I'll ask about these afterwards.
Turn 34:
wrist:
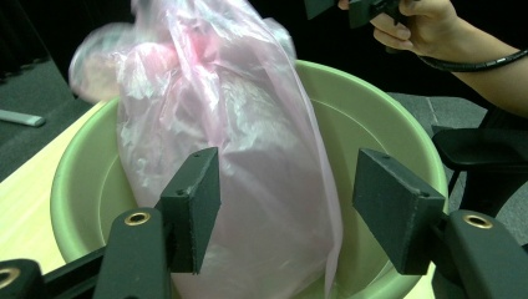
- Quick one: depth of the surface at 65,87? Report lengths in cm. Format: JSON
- {"estimate_cm": 192.8}
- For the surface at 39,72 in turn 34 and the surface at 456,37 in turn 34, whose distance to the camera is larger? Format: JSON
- {"estimate": "surface at 39,72 in turn 34"}
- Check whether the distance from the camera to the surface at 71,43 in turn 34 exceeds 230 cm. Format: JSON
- {"estimate": false}
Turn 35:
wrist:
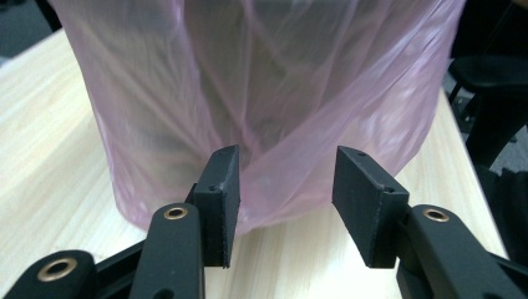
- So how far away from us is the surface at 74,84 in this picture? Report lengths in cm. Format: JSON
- {"estimate_cm": 34.9}
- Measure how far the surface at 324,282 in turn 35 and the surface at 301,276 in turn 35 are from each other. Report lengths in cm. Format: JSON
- {"estimate_cm": 1.8}
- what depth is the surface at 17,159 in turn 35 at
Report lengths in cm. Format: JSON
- {"estimate_cm": 26.6}
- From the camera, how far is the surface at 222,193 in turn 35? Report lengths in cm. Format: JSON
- {"estimate_cm": 7.2}
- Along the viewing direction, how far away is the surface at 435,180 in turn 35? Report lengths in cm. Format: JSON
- {"estimate_cm": 27.7}
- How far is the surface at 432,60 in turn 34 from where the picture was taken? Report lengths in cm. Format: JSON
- {"estimate_cm": 38.1}
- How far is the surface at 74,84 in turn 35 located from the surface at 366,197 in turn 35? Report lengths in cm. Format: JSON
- {"estimate_cm": 40.0}
